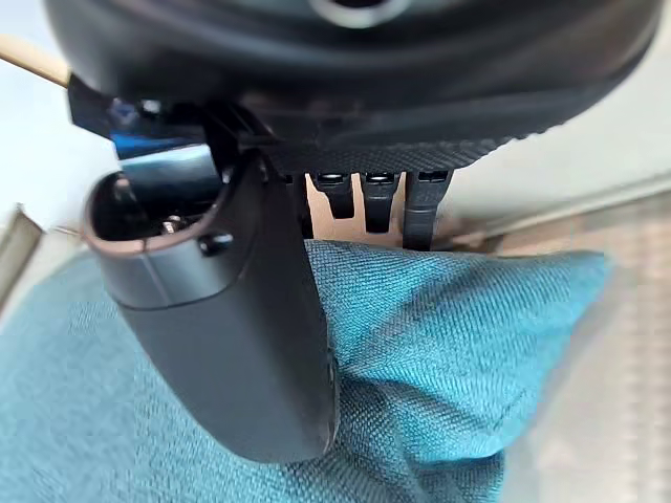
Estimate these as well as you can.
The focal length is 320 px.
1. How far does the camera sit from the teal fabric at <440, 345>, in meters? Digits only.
0.109
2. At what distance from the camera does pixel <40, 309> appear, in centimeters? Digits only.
16.5
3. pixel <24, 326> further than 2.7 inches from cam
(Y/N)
Y
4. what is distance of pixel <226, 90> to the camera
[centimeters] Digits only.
4.6
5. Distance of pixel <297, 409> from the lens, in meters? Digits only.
0.070
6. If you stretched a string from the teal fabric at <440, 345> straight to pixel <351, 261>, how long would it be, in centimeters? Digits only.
4.3
